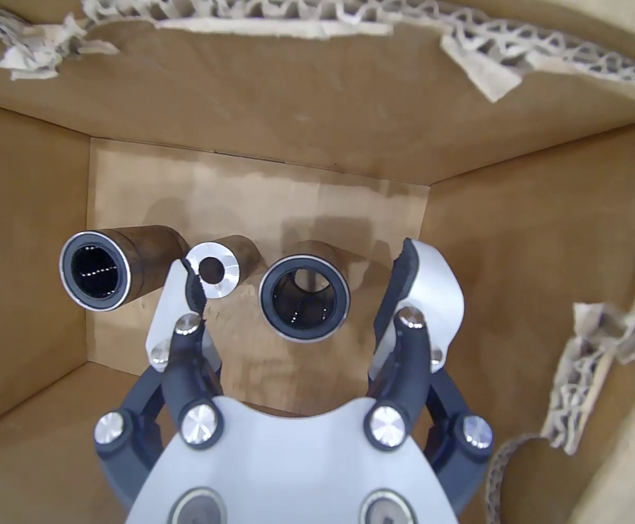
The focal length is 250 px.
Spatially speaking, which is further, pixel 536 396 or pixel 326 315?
pixel 326 315

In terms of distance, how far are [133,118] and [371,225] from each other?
0.168 metres

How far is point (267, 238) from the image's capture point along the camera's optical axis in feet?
0.663

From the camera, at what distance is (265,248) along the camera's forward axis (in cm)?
20.4

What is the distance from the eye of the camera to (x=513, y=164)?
0.104 meters

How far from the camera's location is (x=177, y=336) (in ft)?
0.267

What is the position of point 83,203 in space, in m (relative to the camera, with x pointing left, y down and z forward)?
(0.206, -0.051, 0.197)

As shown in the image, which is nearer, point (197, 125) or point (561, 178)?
point (561, 178)

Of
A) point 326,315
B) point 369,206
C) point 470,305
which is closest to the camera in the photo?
point 470,305

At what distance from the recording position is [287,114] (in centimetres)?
9.4

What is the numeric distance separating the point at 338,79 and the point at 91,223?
0.828ft

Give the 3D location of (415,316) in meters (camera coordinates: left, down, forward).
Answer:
(-0.032, 0.018, 0.085)

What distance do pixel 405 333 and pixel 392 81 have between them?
7.3 cm

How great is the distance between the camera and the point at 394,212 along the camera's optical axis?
19.5cm

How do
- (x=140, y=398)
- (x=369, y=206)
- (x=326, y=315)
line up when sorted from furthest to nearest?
(x=369, y=206) → (x=326, y=315) → (x=140, y=398)

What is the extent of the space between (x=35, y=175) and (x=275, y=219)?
17.7 centimetres

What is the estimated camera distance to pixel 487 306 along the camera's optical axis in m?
0.110

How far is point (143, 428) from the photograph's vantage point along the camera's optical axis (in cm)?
6.7

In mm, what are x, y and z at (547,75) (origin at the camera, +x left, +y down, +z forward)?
(-48, -39, 47)

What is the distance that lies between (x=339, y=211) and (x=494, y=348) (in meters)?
0.133

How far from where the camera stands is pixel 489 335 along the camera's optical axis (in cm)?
10.6

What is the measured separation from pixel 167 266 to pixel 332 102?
0.529ft

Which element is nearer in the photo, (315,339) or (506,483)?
(506,483)
